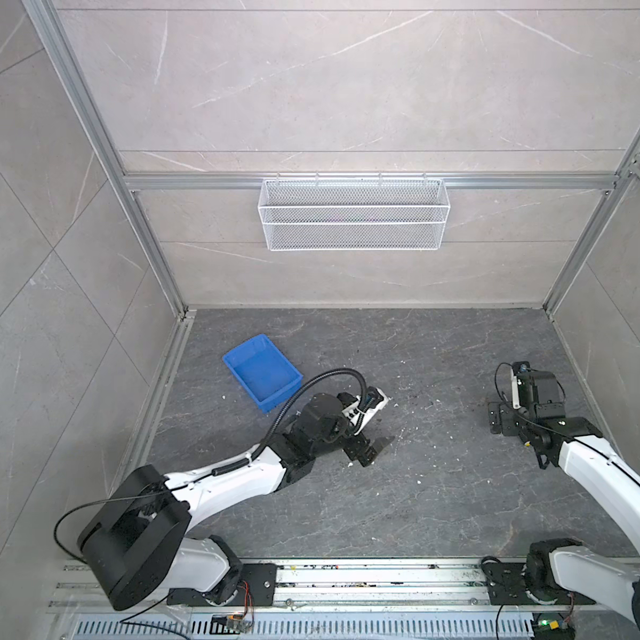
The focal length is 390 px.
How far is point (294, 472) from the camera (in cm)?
61.7
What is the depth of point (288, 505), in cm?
85.0
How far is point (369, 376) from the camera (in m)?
1.07
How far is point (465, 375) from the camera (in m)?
1.07
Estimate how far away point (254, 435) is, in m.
0.96
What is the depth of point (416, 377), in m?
1.07
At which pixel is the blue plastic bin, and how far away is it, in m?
(271, 380), 1.076 m
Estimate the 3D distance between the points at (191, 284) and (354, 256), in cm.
52.2
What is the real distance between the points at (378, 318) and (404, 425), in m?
0.37
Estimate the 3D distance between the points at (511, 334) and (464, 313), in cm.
15.2
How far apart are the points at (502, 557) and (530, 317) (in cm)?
73.1
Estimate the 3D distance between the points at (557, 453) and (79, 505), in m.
0.63
